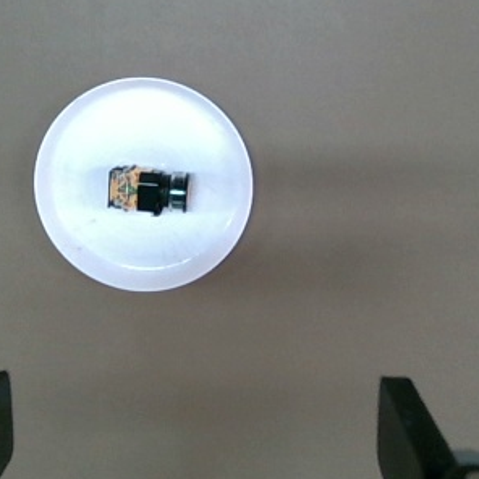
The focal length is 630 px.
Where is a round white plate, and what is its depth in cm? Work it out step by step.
Position in the image: (149, 122)
Edge pixels: (67, 107), (221, 262)
Apparent size = sqrt((221 - 67)^2 + (262 - 107)^2) = 218 px
Physical size: about 18.5 cm
Distance = focal length * physical size / apparent size = 630 * 18.5 / 218 = 53.5 cm
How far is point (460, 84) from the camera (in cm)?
53.8
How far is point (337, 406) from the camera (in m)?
0.583
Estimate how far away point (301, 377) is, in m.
0.578
